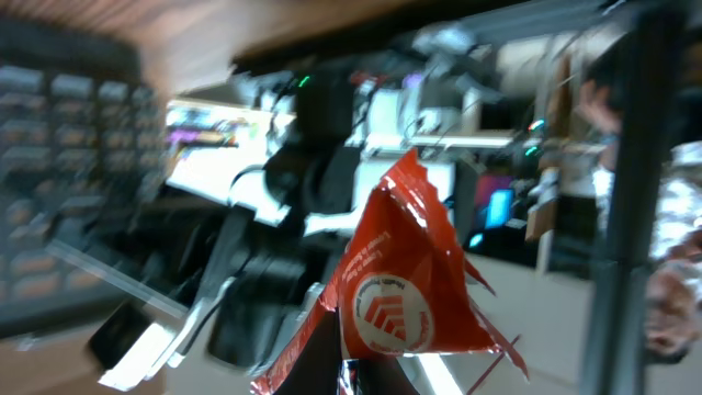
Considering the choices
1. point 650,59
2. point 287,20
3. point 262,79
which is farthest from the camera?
point 262,79

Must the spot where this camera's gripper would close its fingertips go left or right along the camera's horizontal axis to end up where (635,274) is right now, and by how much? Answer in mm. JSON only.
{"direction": "right", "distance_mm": 153}

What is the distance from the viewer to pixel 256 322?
0.302m

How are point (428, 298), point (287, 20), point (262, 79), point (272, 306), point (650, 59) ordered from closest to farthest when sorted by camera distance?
point (428, 298), point (650, 59), point (287, 20), point (272, 306), point (262, 79)

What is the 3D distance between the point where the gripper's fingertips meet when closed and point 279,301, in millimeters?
233

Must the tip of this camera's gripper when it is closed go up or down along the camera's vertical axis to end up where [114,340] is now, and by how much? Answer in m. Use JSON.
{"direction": "down", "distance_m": 0.058}

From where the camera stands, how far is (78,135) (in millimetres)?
329

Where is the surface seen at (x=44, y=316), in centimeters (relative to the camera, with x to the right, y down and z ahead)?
(-26.6, 10.6, 30.9)

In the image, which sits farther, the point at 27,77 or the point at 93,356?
the point at 27,77

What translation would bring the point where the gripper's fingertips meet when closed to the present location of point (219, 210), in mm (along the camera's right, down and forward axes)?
(-76, -27, 117)

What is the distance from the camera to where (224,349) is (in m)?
0.301

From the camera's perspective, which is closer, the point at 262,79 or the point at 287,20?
the point at 287,20

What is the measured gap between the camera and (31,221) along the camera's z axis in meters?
0.302

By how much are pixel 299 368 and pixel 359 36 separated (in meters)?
0.270

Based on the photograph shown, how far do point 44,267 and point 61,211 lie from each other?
5.0 centimetres

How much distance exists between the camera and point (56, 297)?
31.5 centimetres

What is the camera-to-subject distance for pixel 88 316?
33.3 cm

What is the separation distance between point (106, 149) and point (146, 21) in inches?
5.16

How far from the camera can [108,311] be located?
1.127 feet

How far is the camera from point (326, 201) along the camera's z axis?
32.3 cm

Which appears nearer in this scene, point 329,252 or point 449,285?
point 449,285

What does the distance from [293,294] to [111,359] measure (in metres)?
0.142

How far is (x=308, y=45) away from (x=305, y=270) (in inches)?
8.10

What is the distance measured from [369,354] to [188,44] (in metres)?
0.391

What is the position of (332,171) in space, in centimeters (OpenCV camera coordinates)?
(-1.3, -2.2, 31.9)

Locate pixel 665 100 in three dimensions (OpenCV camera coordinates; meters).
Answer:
(0.161, -0.048, 0.178)

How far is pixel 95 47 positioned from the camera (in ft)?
1.098
